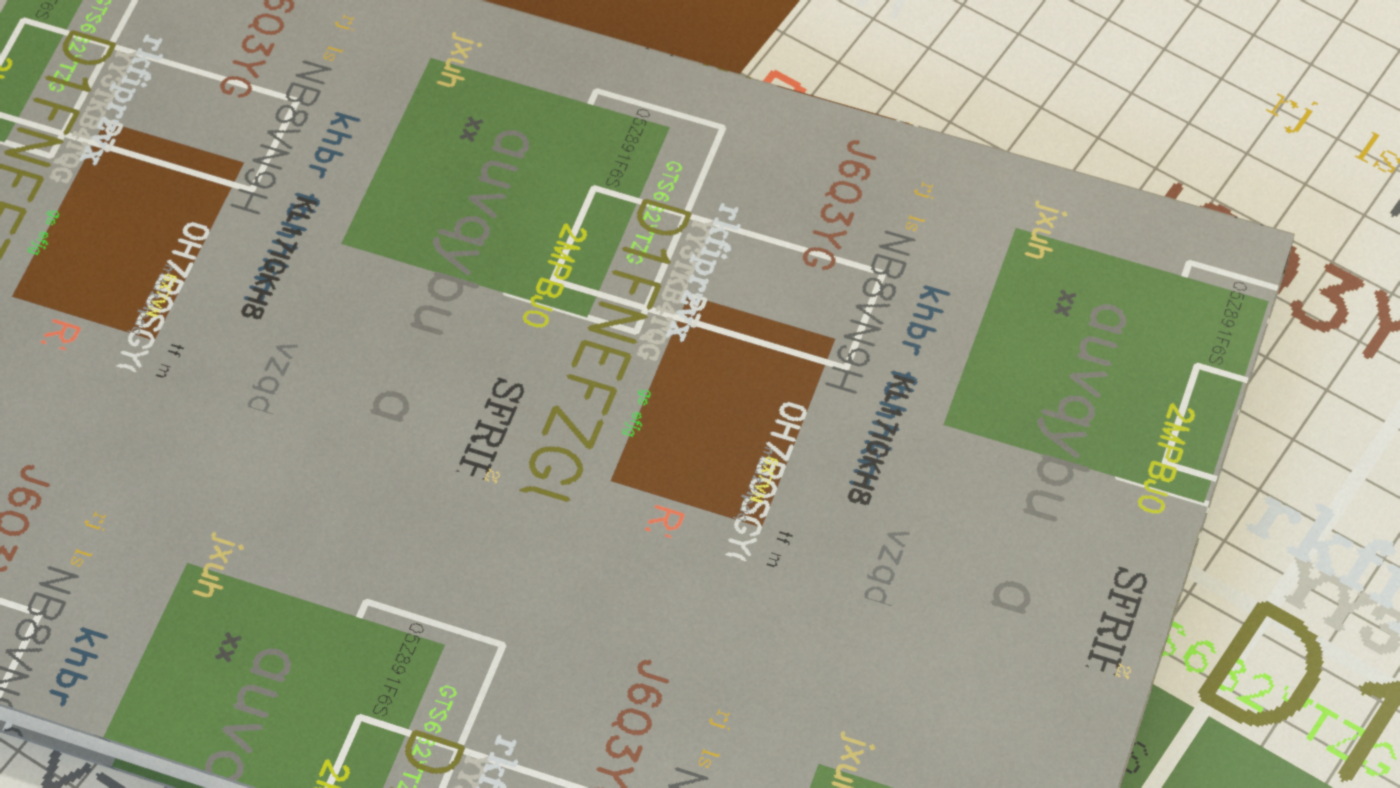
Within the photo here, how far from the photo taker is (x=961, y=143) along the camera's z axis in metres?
0.605

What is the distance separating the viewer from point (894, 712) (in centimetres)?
55.1

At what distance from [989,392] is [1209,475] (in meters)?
0.037

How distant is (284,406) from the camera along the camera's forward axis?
0.578 m

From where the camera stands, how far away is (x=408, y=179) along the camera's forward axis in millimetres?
601

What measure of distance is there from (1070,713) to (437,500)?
102 millimetres

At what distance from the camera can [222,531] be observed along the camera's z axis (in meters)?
0.566

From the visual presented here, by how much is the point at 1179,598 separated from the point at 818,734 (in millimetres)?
64

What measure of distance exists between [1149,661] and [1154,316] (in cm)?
6.2

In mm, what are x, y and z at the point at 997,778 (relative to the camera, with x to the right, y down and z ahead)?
(44, 57, 546)

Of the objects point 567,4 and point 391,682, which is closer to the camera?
point 391,682

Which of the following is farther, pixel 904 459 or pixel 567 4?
pixel 567 4

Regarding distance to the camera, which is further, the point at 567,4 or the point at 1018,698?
the point at 567,4

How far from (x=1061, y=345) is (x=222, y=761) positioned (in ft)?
0.483

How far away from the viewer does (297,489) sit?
57.0cm

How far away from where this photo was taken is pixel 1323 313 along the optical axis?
0.602 m

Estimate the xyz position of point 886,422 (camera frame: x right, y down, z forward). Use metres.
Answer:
(0.029, 0.004, 0.577)

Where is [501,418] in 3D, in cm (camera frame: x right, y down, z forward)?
(-3.1, 0.4, 57.7)

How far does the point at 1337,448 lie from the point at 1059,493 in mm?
50

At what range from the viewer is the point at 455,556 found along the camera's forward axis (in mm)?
564

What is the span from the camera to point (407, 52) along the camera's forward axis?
614 mm
